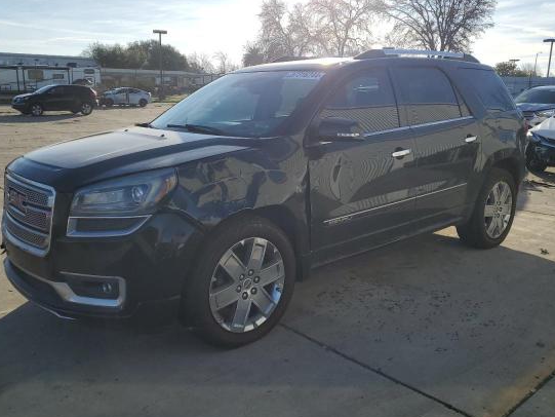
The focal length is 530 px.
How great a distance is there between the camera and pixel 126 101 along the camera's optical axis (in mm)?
38888

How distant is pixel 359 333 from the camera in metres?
3.58

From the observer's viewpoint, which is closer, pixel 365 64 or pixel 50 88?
pixel 365 64

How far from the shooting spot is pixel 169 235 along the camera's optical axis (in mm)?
2881

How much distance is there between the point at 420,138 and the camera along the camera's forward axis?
4.34 metres

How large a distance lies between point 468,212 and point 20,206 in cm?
388

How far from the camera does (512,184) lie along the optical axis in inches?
217

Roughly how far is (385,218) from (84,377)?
7.95ft

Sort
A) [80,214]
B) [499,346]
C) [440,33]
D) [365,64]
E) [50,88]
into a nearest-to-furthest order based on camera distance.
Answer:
[80,214], [499,346], [365,64], [50,88], [440,33]

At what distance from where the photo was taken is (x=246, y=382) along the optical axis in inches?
118

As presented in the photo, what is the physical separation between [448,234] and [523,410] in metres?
3.31

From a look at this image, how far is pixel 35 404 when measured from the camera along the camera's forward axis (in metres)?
2.77

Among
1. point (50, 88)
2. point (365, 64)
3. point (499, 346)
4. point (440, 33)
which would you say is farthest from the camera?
point (440, 33)

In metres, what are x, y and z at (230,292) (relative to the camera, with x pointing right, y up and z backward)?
(-0.29, -0.51, -3.22)

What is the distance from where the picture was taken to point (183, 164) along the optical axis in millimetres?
3007

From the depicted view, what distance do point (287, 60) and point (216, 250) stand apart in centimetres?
251

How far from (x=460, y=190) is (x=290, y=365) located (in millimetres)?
2550

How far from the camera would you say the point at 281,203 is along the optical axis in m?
3.39

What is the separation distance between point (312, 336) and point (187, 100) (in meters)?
2.43

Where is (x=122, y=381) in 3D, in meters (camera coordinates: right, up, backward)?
(-0.88, -0.98, -2.99)

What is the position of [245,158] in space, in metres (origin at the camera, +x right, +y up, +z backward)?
(-0.20, 0.31, -3.25)

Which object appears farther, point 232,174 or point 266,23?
point 266,23

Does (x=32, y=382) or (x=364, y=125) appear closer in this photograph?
(x=32, y=382)
